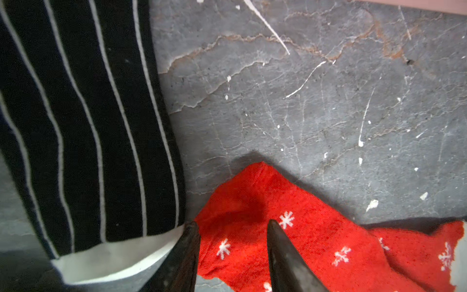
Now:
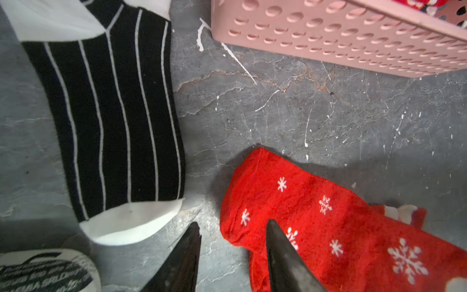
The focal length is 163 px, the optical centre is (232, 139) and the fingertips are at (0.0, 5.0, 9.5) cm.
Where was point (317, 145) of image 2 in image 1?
[376, 144]
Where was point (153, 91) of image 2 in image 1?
[126, 75]
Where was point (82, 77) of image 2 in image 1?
[13, 56]
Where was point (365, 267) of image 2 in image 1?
out of view
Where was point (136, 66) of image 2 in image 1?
[95, 35]
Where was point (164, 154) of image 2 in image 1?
[152, 170]
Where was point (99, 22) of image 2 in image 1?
out of view
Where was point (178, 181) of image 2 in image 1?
[175, 205]
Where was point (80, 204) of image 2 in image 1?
[45, 239]
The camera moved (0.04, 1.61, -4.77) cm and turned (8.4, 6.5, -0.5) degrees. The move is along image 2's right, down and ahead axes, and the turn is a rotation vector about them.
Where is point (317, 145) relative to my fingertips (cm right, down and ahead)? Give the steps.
In image 1: (376, 144)
Lens distortion: small
Corrected for the turn = (376, 144) rotated by (-8.4, -6.5, 0.5) degrees = (348, 168)
Parallax in x = 348 - 317 = 31 px
Pixels from centre = 348 - 232 = 116 px
Depth = (focal length * move right - pixels from centre * move ahead) / parallax = (163 * 0.04 - 116 * (-4.77)) / 31 = (6.52 - (-553.32)) / 31 = 559.84 / 31 = 18.1 cm
Right of the camera = (x - centre x) * depth / focal length = (317 - 232) * 18.1 / 163 = 9.4 cm
Down from the camera = (y - centre y) * depth / focal length = (145 - 139) * 18.1 / 163 = 0.7 cm
From the fingertips = (right, down, depth) - fingertips = (9.4, 0.7, 18.1) - (0.0, 5.0, 9.5) = (9.4, -4.3, 8.6) cm
Is that point where the fingertips would close? no
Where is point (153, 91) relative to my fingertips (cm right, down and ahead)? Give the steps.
In image 1: (126, 75)
Lens distortion: small
Corrected for the turn = (126, 75) rotated by (-8.4, -6.5, 0.5) degrees = (104, 96)
Parallax in x = 104 - 153 = -49 px
Pixels from centre = 104 - 232 = -128 px
Depth = (focal length * move right - pixels from centre * move ahead) / parallax = (163 * 0.04 - (-128) * (-4.77)) / (-49) = (6.52 - 610.56) / (-49) = -604.04 / (-49) = 12.3 cm
Right of the camera: about -6.0 cm
Down from the camera: about -3.4 cm
From the fingertips = (right, down, depth) - fingertips = (-6.0, -3.4, 12.3) - (0.0, 5.0, 9.5) = (-6.0, -8.4, 2.8) cm
Is that point where the fingertips would close? no
